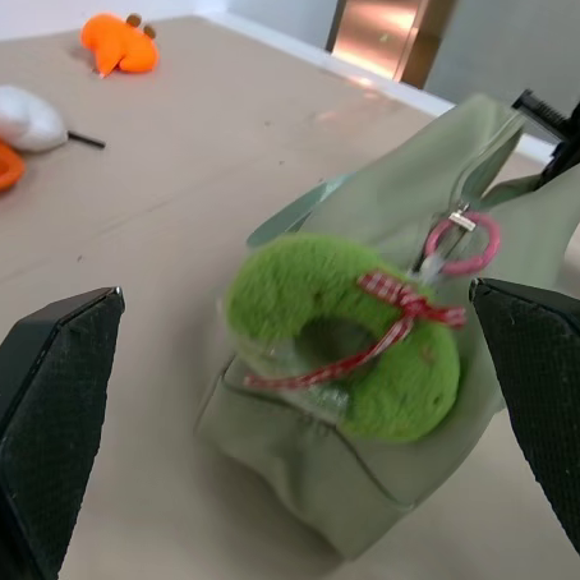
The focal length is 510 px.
| the green plush keychain overall length | 75 mm |
| the green plush keychain width | 45 mm |
